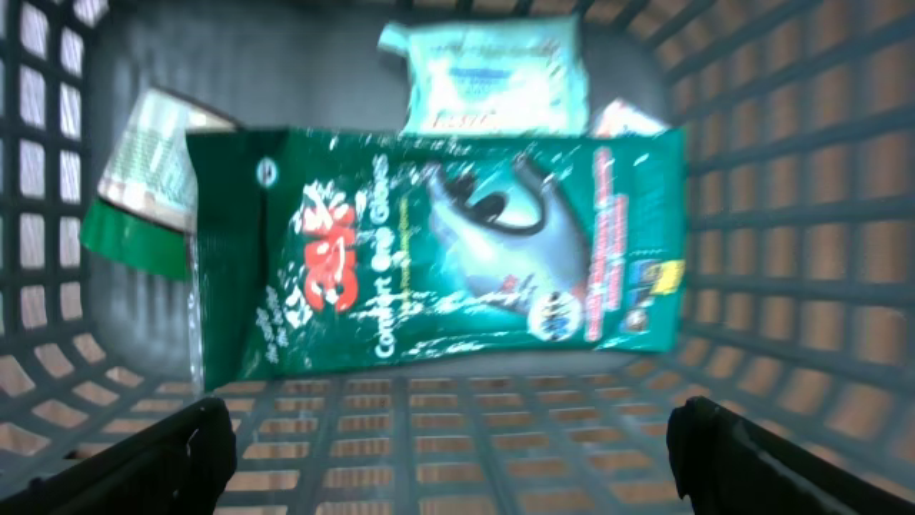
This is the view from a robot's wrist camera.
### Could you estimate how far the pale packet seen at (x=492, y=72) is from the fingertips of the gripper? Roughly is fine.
233 mm.

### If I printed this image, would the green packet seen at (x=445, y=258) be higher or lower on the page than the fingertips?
Higher.

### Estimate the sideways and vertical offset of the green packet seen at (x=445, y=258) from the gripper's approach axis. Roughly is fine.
Left by 8 mm / down by 45 mm.

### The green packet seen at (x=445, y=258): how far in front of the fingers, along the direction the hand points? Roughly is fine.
170 mm.

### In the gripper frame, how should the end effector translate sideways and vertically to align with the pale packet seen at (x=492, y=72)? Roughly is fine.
Right by 20 mm / up by 50 mm.

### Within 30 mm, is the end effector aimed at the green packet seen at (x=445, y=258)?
No.

